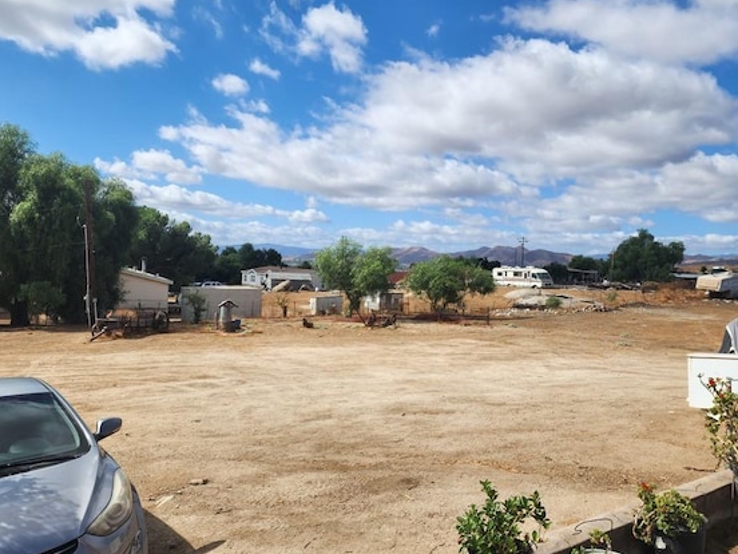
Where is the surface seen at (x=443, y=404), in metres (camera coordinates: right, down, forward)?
(1.40, 2.41, 9.94)

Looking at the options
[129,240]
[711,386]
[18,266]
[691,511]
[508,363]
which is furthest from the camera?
[129,240]

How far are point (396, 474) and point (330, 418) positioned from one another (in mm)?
3005

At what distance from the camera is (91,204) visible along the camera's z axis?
28966mm

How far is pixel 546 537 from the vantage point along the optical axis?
3.92m

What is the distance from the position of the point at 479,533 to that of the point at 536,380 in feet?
34.3

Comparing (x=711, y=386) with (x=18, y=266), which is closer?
(x=711, y=386)

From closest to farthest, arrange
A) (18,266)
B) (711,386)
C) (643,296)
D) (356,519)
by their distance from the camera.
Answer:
1. (356,519)
2. (711,386)
3. (18,266)
4. (643,296)

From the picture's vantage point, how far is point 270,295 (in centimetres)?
5961

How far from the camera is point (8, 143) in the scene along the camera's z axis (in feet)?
93.4

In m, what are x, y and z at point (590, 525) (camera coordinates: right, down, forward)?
(1.62, 1.82, 3.85)

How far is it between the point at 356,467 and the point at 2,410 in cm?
372

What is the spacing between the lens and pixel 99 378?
1289 cm

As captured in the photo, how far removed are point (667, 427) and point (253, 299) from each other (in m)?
29.9

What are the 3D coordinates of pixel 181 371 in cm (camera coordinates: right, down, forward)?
(-498, 251, 1389)

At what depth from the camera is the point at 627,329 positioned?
28.2 meters

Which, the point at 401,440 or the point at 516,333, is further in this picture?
the point at 516,333

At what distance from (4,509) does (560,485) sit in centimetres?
504

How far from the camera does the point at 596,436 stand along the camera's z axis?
766 cm

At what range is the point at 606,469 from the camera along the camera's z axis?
20.4ft

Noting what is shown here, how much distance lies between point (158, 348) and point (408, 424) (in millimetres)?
13558

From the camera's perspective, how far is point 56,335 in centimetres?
2343
